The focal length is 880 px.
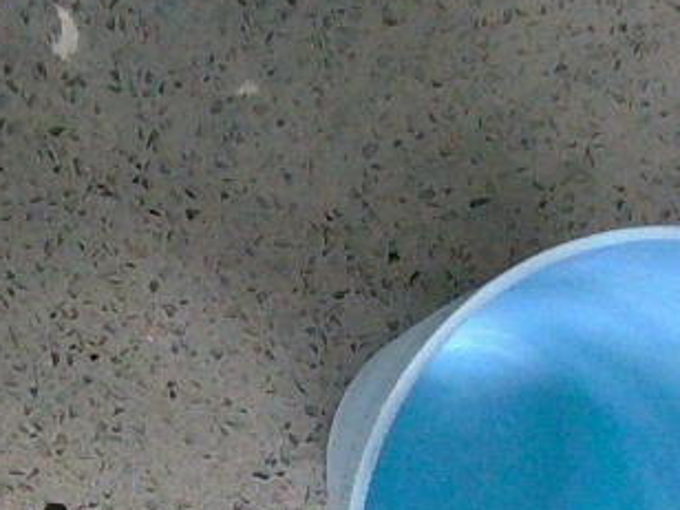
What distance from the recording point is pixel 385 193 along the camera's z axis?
18.5 cm

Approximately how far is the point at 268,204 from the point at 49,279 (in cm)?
4.5

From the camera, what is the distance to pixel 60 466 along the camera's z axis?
167mm

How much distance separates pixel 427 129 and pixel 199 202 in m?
0.05

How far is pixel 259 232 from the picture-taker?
0.588ft

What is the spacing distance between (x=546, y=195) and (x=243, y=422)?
0.08 meters

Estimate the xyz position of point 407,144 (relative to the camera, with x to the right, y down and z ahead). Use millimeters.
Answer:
(14, -22, 187)

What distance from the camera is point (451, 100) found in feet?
0.62

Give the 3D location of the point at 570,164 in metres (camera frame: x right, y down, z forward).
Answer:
(0.050, -0.019, 0.193)

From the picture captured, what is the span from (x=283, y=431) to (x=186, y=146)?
0.197 feet

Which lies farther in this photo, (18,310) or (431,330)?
(18,310)

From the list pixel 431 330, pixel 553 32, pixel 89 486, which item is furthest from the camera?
pixel 553 32

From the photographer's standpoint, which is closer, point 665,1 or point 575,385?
point 575,385

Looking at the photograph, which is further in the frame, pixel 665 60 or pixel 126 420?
pixel 665 60

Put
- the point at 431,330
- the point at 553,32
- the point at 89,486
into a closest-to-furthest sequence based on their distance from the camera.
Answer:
the point at 431,330, the point at 89,486, the point at 553,32

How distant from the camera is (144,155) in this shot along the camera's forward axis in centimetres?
17.7

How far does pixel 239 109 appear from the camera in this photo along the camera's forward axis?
181 millimetres

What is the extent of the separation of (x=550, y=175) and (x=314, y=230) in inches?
2.08

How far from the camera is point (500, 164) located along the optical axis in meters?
0.19

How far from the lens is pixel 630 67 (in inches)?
7.81

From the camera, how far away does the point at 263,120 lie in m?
0.18

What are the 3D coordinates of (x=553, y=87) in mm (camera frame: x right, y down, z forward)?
(46, -36, 194)

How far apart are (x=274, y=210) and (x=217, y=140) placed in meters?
0.02
